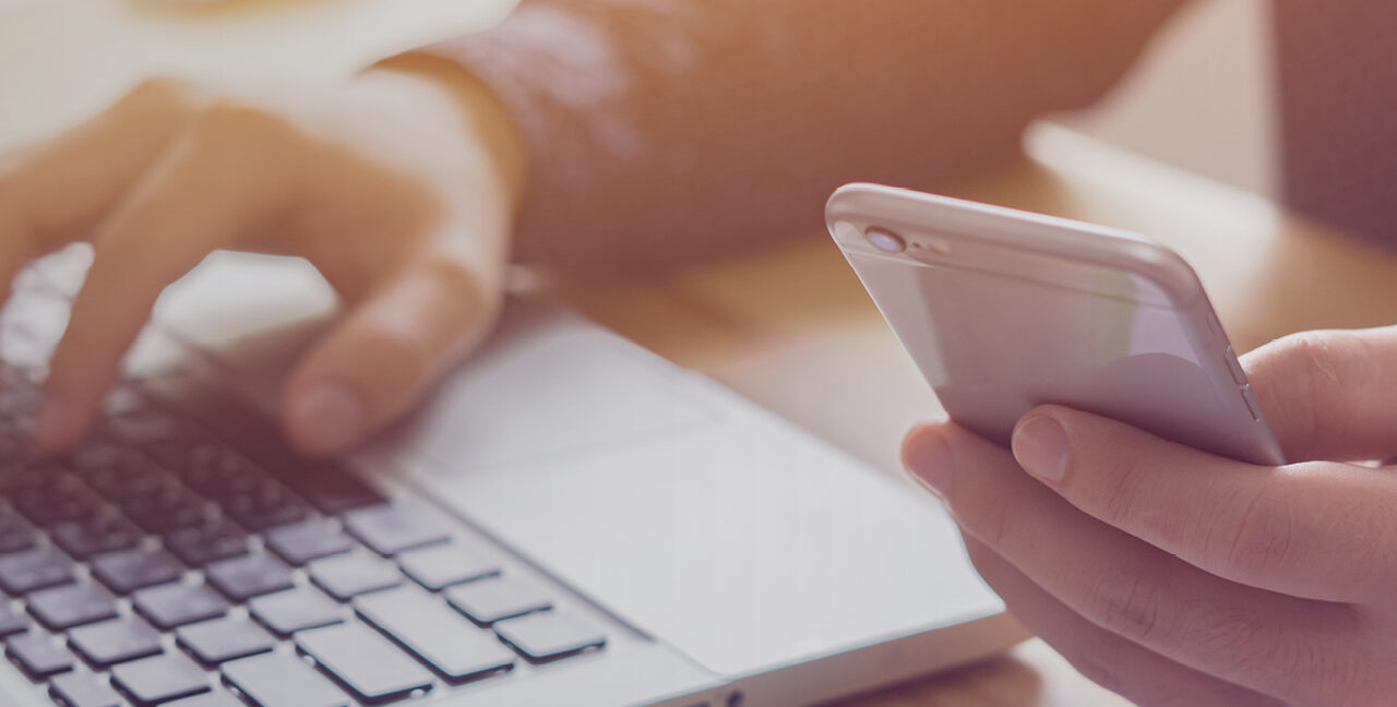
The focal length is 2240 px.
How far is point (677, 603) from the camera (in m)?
0.440
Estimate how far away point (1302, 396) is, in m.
0.396
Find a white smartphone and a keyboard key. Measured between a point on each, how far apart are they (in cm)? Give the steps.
White smartphone: pixel (1048, 319), depth ~ 36.6 cm
Keyboard key: pixel (434, 633), depth ~ 42.3 cm
Gap across the image ~ 12.2 cm
Depth gap = 42.3 - 36.6 = 5.7 cm
Straight-line distance = sqrt(gap across the image**2 + depth gap**2) = sqrt(12.2**2 + 5.7**2) = 13.5 cm
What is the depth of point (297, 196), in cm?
57.3
